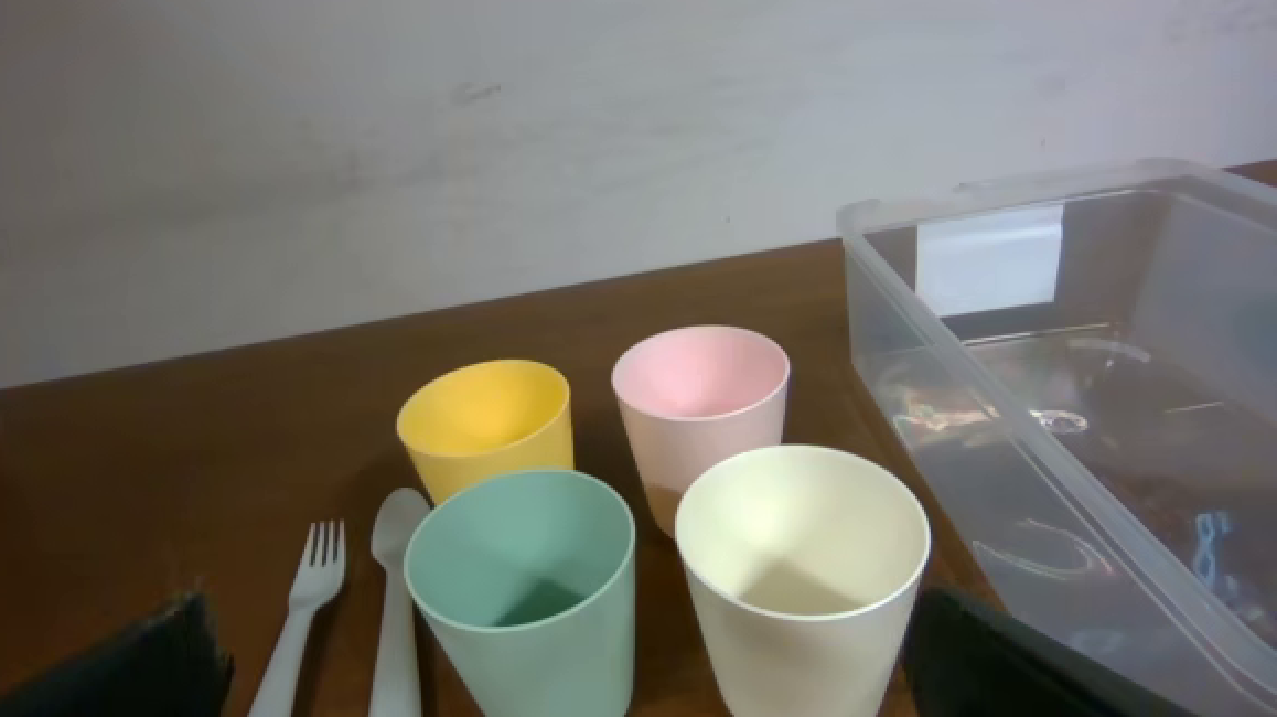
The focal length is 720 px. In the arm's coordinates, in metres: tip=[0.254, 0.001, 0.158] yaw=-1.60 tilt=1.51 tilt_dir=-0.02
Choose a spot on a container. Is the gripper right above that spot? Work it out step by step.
Container: pixel (1064, 294)
Going straight down, the gripper lands: below the image
Gap right in the image ≈ 0.272 m
Gap up in the image ≈ 0.322 m
Image right, in the arm's axes = (cos(yaw), sin(yaw)) = (cos(-1.60), sin(-1.60)) = (-0.029, -1.000)
Image up, in the arm's axes = (-sin(yaw), cos(yaw)) = (1.000, -0.029)
Move = gap right × image right + gap up × image up = 0.272 × (-0.029, -1.000) + 0.322 × (1.000, -0.029) = (0.314, -0.281) m
Target = tip + move = (0.254, 0.001) + (0.314, -0.281) = (0.568, -0.280) m
Distance to move = √(0.314² + (-0.281)²) = 0.421 m
Lined up (within 0.02 m)? 0.421 ≥ 0.02, so no
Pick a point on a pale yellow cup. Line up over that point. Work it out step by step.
Pale yellow cup: pixel (486, 418)
Going straight down, the gripper lands: below the image
Gap right in the image ≈ -0.061 m
Gap up in the image ≈ 0.228 m
Image right, in the arm's axes = (cos(yaw), sin(yaw)) = (cos(-1.60), sin(-1.60)) = (-0.029, -1.000)
Image up, in the arm's axes = (-sin(yaw), cos(yaw)) = (1.000, -0.029)
Move = gap right × image right + gap up × image up = -0.061 × (-0.029, -1.000) + 0.228 × (1.000, -0.029) = (0.230, 0.054) m
Target = tip + move = (0.254, 0.001) + (0.230, 0.054) = (0.484, 0.055) m
Distance to move = √(0.230² + 0.054²) = 0.236 m
Already lined up (within 0.02 m)? 0.236 ≥ 0.02, so no
